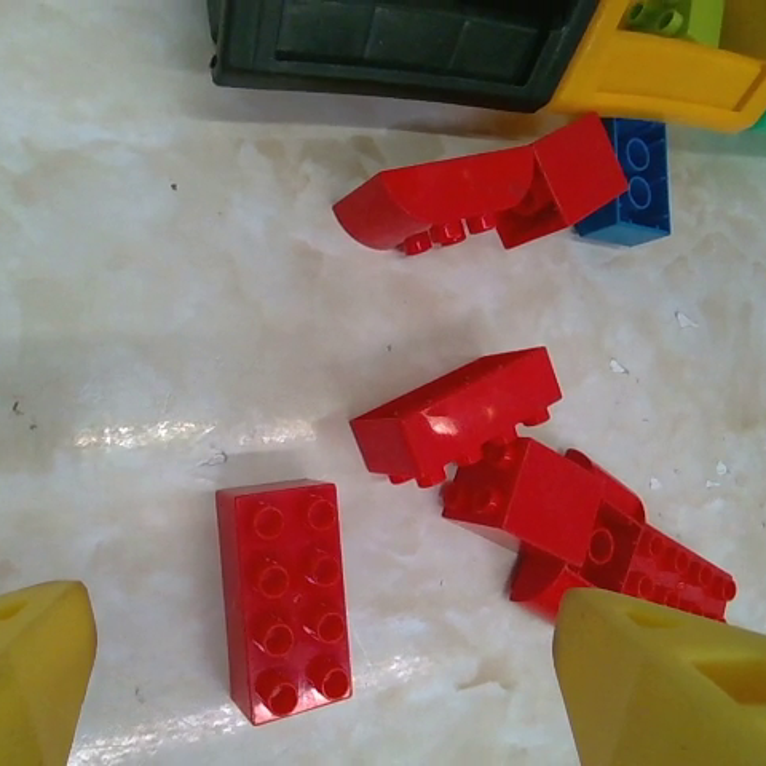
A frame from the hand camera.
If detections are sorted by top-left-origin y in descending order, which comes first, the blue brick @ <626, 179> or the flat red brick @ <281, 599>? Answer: the flat red brick
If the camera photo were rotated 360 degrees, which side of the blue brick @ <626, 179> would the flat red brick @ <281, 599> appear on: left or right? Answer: left
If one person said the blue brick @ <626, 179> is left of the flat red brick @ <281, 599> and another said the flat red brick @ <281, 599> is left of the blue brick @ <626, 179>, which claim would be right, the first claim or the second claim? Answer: the second claim
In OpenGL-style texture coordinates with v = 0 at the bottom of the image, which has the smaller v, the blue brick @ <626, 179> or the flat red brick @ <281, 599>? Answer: the flat red brick
